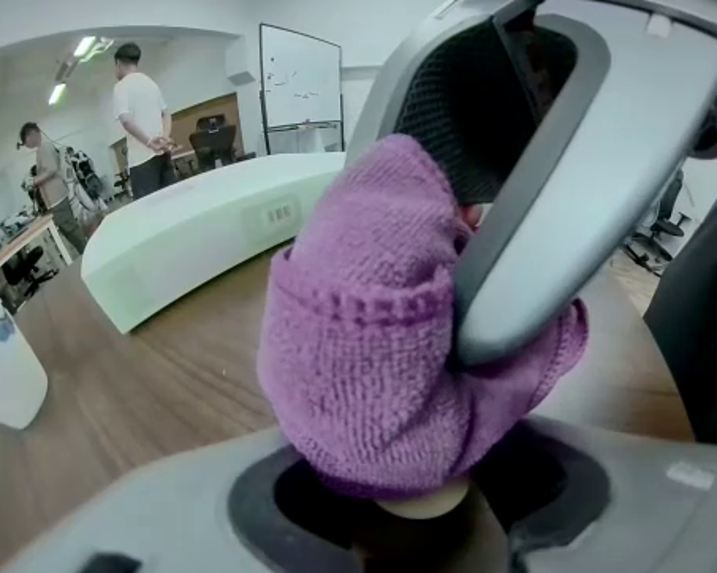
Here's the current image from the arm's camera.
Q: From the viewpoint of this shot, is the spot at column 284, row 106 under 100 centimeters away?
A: No
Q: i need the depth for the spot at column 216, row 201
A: I'd say 19.1 centimeters.
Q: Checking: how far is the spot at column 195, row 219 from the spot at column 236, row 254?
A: About 4.8 centimeters apart.
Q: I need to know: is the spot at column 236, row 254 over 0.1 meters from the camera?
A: Yes
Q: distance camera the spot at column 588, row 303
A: That's 15.0 centimeters.
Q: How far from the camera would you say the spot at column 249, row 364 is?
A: It's roughly 14.2 centimeters from the lens.
